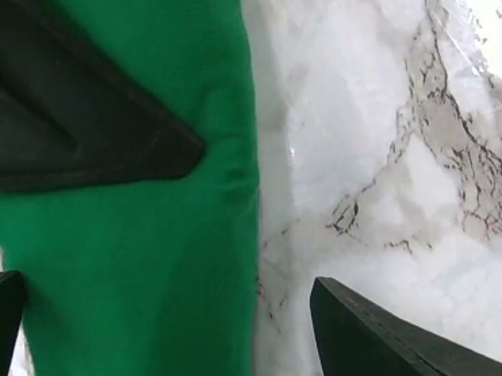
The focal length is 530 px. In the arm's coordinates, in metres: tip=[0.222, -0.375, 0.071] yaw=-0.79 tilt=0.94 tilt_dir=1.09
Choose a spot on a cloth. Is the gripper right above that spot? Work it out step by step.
Cloth: at (141, 271)
Spot straight below the gripper: (162, 290)
Error right in the image ≈ -0.004 m
Error up in the image ≈ 0.006 m
Image right, in the arm's axes = (cos(yaw), sin(yaw)) = (cos(-0.79), sin(-0.79)) = (0.704, -0.710)
Image up, in the arm's axes = (-sin(yaw), cos(yaw)) = (0.710, 0.704)
Move = error right × image right + error up × image up = -0.004 × (0.704, -0.710) + 0.006 × (0.710, 0.704) = (0.001, 0.007) m
Target = tip + move = (0.222, -0.375) + (0.001, 0.007) = (0.223, -0.368) m
Length of the move = √(0.001² + 0.007²) = 0.007 m
Lined up (within 0.02 m)? 0.007 < 0.02, so yes
